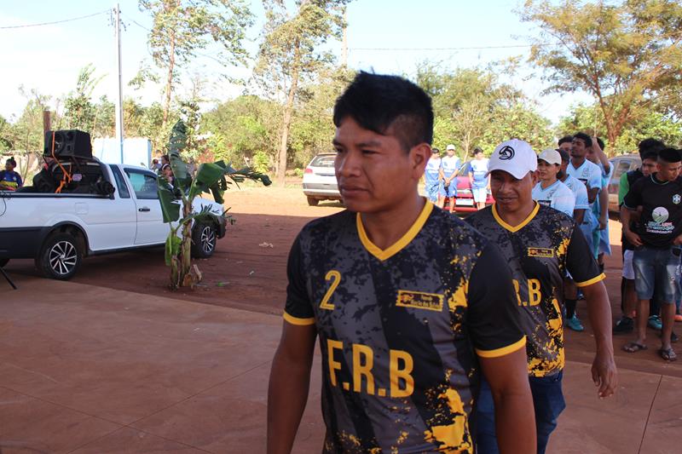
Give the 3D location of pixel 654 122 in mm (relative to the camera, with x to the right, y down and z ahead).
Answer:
(14408, -4822, 26266)

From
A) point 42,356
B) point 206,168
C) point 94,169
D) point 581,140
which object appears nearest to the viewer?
point 42,356

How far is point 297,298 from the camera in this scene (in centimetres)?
164

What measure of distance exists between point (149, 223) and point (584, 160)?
6878mm

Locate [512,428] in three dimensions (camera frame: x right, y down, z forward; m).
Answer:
(0.46, 0.54, 1.53)

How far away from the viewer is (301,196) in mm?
22391

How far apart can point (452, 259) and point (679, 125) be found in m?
29.5

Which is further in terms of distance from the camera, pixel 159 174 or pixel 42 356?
pixel 159 174

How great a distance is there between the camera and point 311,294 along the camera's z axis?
5.14 ft

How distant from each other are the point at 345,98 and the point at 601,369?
5.93 ft

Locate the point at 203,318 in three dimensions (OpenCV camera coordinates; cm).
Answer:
(-157, 105, 652)

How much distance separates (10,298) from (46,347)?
2.44 meters

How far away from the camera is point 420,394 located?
1460mm

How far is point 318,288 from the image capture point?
154 centimetres

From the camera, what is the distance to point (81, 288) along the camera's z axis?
7.91 m

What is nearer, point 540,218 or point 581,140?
point 540,218

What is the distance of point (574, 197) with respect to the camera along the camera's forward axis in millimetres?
4832

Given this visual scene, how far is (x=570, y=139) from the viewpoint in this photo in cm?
698

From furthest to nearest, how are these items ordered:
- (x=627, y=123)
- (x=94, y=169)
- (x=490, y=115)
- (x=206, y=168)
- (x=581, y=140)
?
(x=490, y=115) > (x=627, y=123) > (x=94, y=169) > (x=206, y=168) > (x=581, y=140)

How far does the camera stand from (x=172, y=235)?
8.09 m

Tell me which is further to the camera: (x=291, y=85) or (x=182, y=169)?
(x=291, y=85)

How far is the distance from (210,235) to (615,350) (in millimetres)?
7406

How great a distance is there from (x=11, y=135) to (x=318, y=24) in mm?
24332
